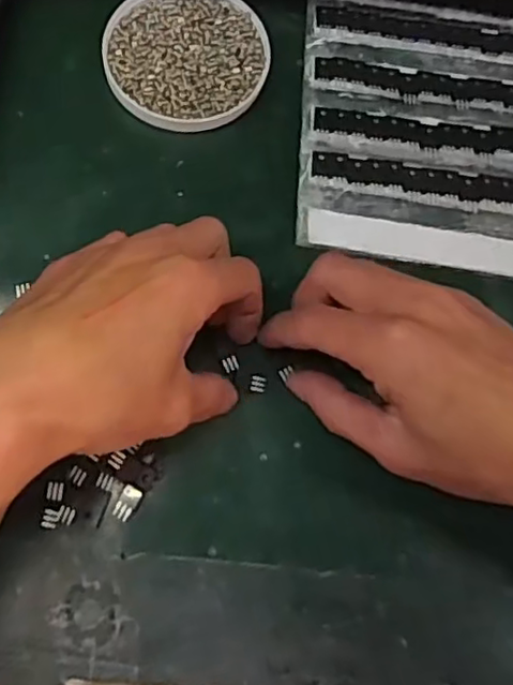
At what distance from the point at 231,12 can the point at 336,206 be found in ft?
0.452

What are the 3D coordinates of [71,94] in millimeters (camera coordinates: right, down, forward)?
(-109, -144, 361)

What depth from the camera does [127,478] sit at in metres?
0.324

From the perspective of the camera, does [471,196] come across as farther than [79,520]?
Yes

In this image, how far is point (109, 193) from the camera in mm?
353

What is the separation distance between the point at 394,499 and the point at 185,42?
267 mm

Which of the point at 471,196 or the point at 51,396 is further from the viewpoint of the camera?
the point at 471,196

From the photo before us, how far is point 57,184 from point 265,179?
0.382 feet

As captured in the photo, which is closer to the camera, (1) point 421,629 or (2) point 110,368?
(2) point 110,368

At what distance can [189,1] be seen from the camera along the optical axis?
375 millimetres

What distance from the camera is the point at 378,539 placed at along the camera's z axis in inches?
13.48

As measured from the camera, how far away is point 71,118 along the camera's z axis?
1.177 ft

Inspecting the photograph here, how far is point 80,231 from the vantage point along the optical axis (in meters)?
0.345

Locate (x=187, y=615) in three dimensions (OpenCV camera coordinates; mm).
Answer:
(-32, 111, 324)

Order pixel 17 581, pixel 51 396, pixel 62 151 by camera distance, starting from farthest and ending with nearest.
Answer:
1. pixel 62 151
2. pixel 17 581
3. pixel 51 396

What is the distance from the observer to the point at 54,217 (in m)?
0.346

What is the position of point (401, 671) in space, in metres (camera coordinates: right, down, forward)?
(0.056, 0.129, 0.333)

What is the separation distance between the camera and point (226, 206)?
361 millimetres

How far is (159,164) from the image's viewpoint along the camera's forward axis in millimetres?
361

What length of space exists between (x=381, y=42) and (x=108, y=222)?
0.662 feet

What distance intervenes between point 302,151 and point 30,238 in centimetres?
16.0

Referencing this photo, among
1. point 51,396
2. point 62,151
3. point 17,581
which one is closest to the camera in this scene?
point 51,396

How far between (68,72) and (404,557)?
304 millimetres
